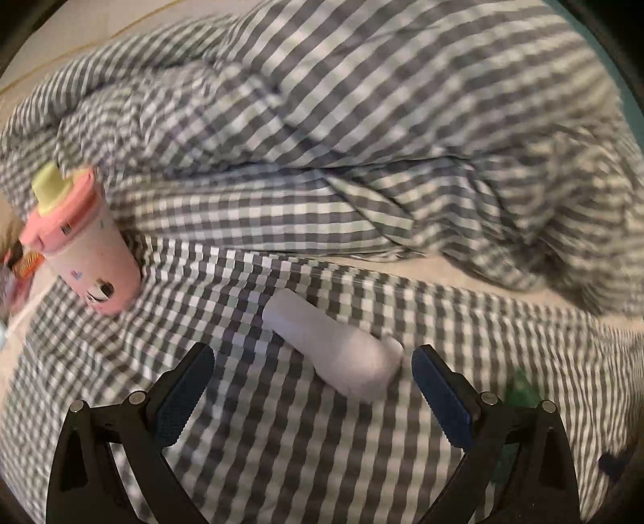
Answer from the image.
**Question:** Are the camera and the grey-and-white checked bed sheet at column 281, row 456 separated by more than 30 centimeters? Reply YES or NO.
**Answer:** NO

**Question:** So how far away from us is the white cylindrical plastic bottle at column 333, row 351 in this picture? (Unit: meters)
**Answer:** The white cylindrical plastic bottle at column 333, row 351 sits about 0.147 meters away.

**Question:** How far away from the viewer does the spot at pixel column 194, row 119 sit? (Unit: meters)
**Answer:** Depth: 0.143 meters.

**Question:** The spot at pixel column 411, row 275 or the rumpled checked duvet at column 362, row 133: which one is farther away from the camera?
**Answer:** The spot at pixel column 411, row 275 is deeper.

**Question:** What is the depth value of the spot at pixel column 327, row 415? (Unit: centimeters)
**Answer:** 15.1 centimeters or so.

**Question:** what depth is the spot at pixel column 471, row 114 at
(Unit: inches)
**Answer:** I'd estimate 4.7 inches.

